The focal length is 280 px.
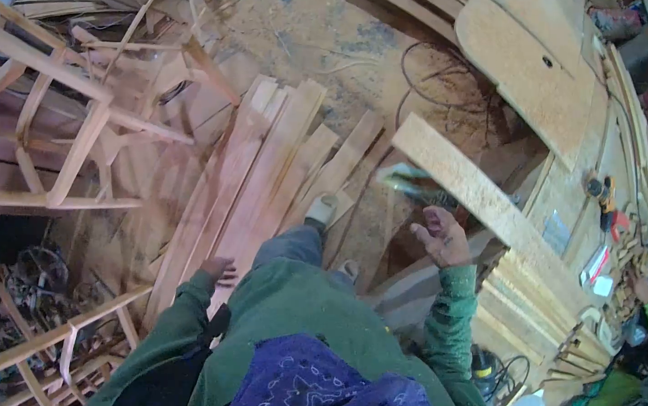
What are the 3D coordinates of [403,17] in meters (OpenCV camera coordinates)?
(0.468, -1.006, 1.256)

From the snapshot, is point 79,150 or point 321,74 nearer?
point 79,150

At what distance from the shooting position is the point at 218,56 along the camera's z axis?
52.56 inches

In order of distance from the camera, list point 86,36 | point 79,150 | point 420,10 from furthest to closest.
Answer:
point 420,10 → point 86,36 → point 79,150

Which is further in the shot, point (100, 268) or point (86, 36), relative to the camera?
point (100, 268)

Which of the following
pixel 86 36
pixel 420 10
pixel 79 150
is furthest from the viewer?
pixel 420 10

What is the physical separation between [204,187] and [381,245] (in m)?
0.907

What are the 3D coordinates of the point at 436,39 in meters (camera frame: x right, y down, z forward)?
(0.632, -0.860, 1.239)

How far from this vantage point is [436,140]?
0.562m

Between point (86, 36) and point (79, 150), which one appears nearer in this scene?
point (79, 150)

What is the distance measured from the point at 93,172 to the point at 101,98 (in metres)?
1.003

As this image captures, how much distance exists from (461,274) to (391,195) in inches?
37.69

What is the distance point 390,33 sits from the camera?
130.9 cm

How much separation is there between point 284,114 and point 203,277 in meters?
0.913

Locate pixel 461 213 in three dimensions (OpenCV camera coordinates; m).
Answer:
(0.465, 0.043, 0.866)

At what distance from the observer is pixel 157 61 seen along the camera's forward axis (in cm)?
101.9

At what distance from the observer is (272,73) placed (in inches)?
51.69

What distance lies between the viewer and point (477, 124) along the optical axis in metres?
1.290

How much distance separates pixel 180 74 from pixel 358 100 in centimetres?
85.7

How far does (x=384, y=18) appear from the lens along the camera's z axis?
50.89 inches

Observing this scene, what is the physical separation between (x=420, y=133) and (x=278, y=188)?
2.671 feet

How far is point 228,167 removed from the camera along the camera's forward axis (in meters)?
1.268

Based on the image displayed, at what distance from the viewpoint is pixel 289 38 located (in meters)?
1.314
